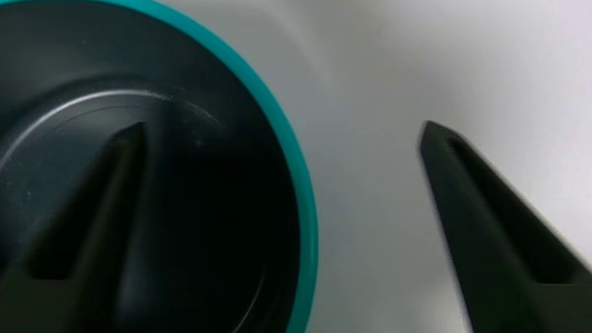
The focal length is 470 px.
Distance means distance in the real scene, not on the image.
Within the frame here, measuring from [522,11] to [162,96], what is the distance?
15.3 cm

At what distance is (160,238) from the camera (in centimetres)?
15.4

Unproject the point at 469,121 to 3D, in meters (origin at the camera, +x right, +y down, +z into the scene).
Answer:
(0.067, -0.018, 0.191)

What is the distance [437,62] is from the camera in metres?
0.193

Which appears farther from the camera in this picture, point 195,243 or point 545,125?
point 545,125

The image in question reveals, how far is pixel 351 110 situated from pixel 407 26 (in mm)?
43

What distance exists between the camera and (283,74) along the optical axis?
18.1 centimetres

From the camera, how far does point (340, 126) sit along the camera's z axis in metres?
0.182

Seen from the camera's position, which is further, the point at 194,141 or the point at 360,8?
the point at 360,8

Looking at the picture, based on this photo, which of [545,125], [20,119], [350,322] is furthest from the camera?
[545,125]

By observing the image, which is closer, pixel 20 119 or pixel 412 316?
pixel 20 119

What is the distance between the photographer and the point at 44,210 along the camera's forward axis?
14.9 centimetres

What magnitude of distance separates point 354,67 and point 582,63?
9.6 cm

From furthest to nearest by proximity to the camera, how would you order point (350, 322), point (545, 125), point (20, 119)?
1. point (545, 125)
2. point (350, 322)
3. point (20, 119)

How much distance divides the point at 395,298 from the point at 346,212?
3.5 centimetres

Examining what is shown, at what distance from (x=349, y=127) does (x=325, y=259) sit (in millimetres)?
51

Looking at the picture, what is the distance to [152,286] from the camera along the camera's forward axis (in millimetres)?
152

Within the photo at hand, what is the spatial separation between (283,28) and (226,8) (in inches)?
0.93

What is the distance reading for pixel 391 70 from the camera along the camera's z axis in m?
0.189

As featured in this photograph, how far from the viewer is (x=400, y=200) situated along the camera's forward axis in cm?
18.2

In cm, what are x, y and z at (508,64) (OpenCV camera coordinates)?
(8.5, -4.2, 19.9)

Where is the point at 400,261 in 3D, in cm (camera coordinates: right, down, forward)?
(3.8, 3.5, 17.8)

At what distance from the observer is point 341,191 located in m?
0.178
